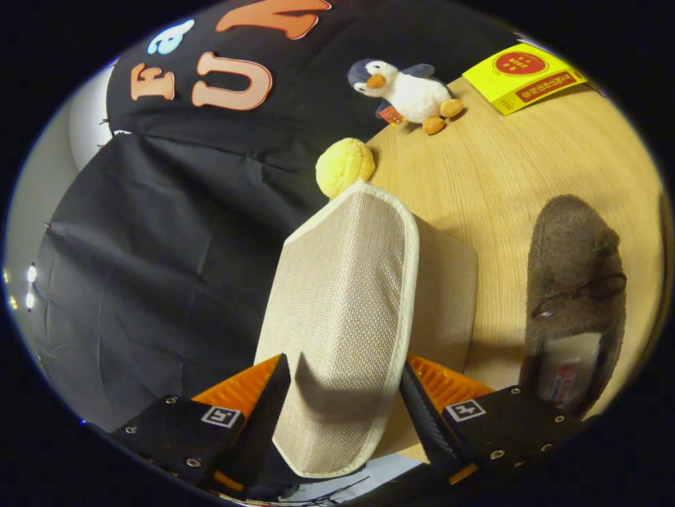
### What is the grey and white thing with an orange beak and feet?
A plush penguin

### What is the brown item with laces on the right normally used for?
Wearing on a foot

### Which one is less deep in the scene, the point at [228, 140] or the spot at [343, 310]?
spot at [343, 310]

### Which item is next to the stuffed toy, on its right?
A yellow and red packet

